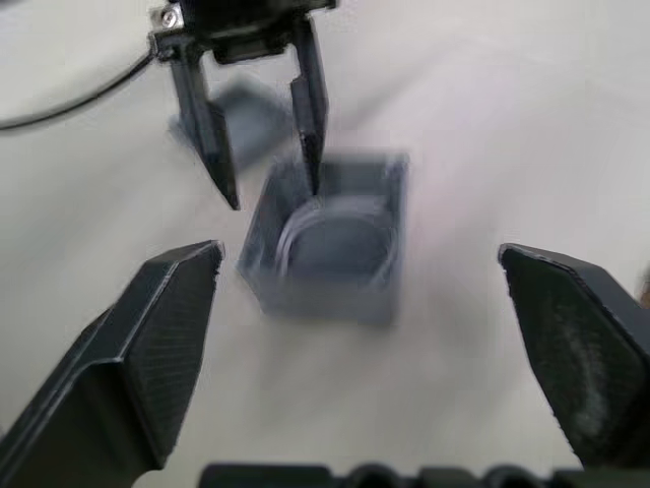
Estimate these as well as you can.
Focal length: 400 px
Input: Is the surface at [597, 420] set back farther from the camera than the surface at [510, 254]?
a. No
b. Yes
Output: a
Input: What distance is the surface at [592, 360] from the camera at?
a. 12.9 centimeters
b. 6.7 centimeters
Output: b
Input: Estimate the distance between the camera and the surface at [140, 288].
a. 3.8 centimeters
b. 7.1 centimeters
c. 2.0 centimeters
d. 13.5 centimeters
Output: b
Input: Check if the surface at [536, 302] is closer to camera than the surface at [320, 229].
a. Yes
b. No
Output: a
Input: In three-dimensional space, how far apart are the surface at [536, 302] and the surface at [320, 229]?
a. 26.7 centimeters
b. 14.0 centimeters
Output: b
